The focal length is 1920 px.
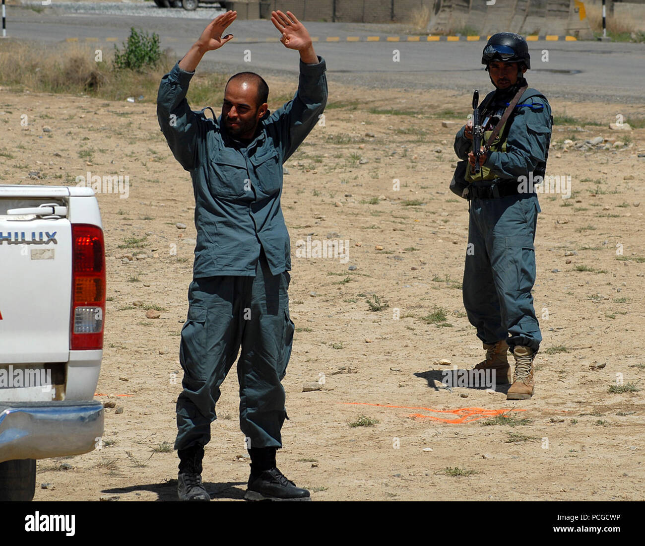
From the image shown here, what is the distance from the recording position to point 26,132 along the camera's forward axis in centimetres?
2567

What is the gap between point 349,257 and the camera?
1820 centimetres

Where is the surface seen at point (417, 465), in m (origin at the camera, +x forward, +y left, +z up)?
(9.20, -0.46, -0.93)

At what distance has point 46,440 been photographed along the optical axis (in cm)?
639

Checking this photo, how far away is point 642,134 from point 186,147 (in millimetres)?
19063

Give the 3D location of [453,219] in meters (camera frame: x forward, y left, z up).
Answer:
(20.77, -1.42, 0.58)

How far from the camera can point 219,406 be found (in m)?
11.4

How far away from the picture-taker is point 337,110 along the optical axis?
104ft

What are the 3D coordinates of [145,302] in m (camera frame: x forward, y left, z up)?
(15.64, 1.44, -0.24)

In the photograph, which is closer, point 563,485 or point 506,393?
point 563,485

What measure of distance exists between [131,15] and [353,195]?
153ft

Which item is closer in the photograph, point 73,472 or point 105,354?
point 73,472

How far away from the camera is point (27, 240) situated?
634 cm

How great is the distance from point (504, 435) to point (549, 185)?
13.0m

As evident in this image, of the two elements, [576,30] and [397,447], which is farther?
[576,30]

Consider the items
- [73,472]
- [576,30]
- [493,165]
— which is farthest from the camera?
[576,30]

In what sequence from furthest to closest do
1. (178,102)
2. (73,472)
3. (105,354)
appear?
(105,354)
(73,472)
(178,102)

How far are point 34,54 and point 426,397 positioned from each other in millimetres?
25482

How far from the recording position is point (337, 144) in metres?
27.0

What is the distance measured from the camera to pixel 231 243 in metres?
7.73

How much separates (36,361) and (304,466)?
3053 mm

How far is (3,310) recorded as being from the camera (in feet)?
20.8

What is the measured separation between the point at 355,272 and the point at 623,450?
8.19 metres
